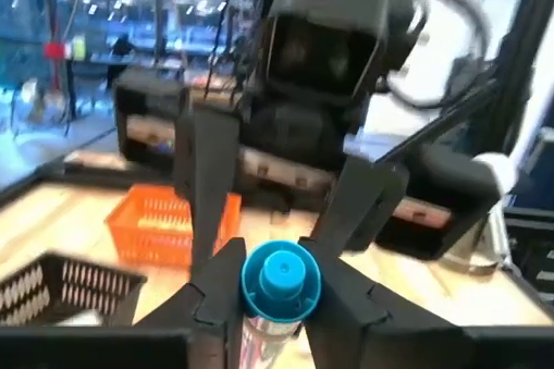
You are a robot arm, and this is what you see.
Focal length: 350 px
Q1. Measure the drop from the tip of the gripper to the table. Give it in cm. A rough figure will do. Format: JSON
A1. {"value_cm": 20}

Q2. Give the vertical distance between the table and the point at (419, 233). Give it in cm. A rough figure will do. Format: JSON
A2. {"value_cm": 18}

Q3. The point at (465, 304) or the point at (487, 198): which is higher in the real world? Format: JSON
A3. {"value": "point at (487, 198)"}

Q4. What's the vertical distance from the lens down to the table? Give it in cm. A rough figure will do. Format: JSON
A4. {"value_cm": 26}

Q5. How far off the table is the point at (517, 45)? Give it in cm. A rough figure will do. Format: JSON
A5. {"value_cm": 28}

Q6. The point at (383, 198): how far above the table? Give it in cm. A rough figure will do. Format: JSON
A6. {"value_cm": 20}

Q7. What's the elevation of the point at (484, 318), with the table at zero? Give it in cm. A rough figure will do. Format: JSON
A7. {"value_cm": 0}

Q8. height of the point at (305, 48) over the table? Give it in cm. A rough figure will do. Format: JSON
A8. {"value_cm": 26}

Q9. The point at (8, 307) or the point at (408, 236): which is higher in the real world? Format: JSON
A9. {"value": "point at (408, 236)"}

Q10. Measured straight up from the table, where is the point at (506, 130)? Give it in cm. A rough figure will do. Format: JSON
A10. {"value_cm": 17}

